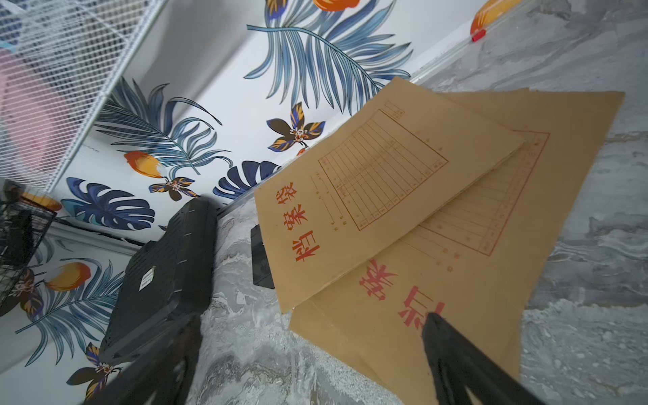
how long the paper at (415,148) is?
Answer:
I'd say 352 millimetres.
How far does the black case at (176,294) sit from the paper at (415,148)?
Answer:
I get 503 millimetres.
